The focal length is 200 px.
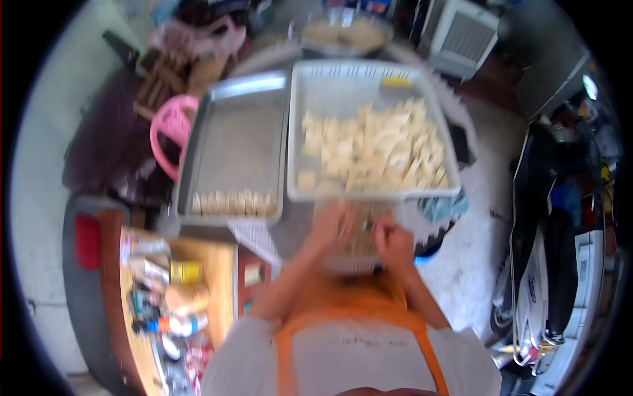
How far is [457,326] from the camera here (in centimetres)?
98.9

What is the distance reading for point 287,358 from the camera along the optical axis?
0.191 meters

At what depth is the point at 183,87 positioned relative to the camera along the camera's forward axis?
100.3cm

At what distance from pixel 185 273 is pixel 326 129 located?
604 millimetres

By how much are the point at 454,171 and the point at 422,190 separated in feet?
0.420

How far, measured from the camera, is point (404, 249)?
1.159 feet

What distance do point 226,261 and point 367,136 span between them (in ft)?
1.939

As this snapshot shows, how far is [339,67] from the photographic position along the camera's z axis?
1.878ft

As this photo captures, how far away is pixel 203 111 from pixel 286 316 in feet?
2.193

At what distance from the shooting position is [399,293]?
1.117 feet

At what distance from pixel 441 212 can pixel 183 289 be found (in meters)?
0.788

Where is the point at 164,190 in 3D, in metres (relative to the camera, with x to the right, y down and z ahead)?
(-1.152, -0.129, 1.173)

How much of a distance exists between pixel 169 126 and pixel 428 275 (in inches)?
72.22

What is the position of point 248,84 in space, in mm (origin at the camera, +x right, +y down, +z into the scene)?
(-267, -460, 618)

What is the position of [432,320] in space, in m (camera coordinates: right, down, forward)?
(0.231, 0.229, 0.323)

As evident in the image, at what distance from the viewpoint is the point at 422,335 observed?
0.695ft

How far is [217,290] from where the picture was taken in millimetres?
609

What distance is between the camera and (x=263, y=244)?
19.85 inches
